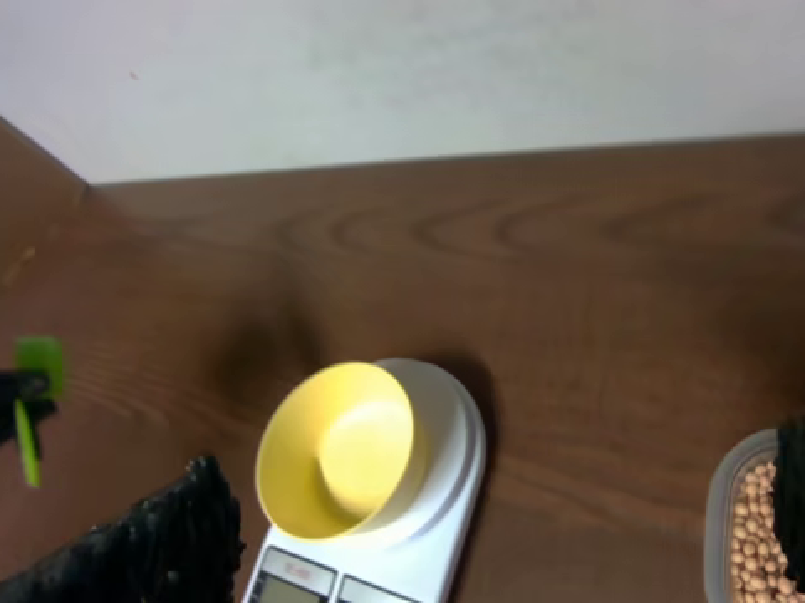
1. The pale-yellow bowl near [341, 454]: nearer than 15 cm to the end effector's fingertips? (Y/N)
N.
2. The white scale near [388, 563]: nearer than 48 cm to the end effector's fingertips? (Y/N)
Y.
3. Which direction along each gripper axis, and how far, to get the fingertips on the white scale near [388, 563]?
6.7 cm left, 24.3 cm down and 18.5 cm forward.
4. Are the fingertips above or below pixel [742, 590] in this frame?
Above.
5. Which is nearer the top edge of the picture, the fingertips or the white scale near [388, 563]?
The fingertips.
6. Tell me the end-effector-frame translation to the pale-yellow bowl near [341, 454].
10.8 cm left, 19.9 cm down and 24.3 cm forward.
